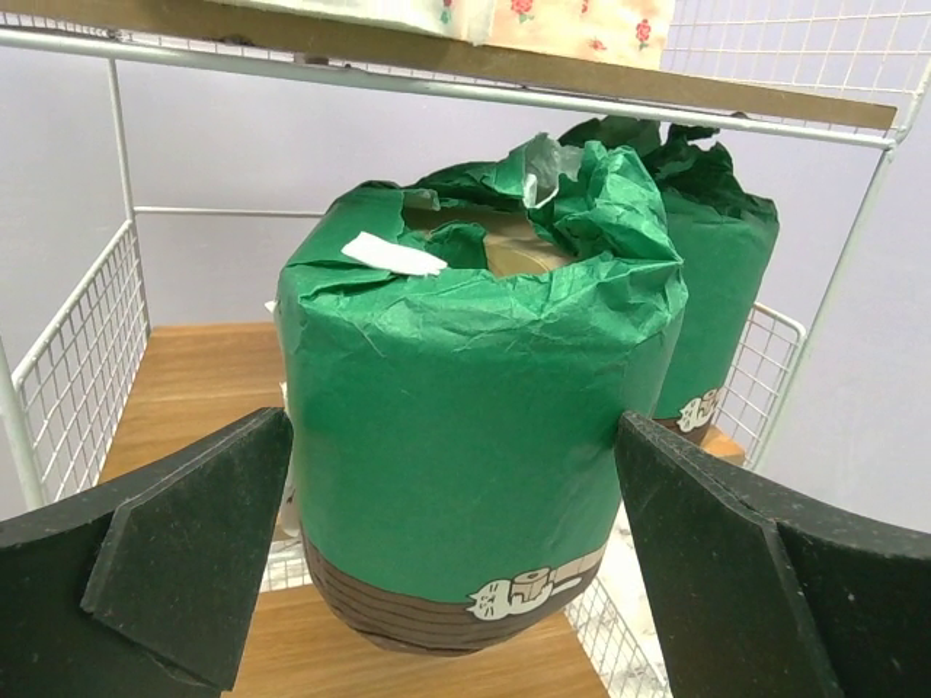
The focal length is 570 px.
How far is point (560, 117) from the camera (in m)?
0.524
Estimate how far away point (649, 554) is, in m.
0.118
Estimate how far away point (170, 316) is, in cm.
41.2
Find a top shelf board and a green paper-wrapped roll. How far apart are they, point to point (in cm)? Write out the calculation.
Top shelf board: at (386, 47), depth ~ 14.6 cm
Green paper-wrapped roll: at (457, 396), depth ~ 12.9 cm
Difference in the image plane ~ 9.1 cm
Depth difference = 14.6 - 12.9 = 1.7 cm
Total distance = sqrt(difference in the image plane**2 + depth difference**2) = sqrt(9.1**2 + 1.7**2) = 9.3 cm
